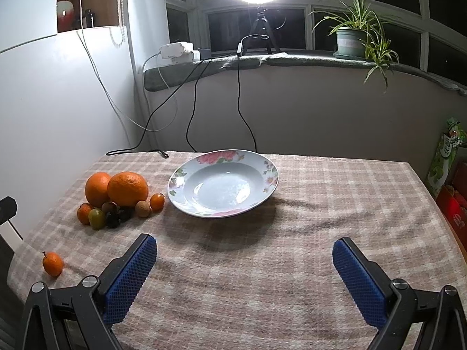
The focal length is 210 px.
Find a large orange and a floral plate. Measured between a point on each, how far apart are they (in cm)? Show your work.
Large orange: pixel (127, 188), depth ≈ 29.8 cm
Floral plate: pixel (221, 183), depth ≈ 34.6 cm
Gap across the image ≈ 14.5 cm
Depth gap = 34.6 - 29.8 = 4.8 cm
Distance = √(gap across the image² + depth gap²) = √(14.5² + 4.8²) = 15.3 cm
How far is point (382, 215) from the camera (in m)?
0.254
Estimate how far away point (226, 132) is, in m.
0.750
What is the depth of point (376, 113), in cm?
61.6
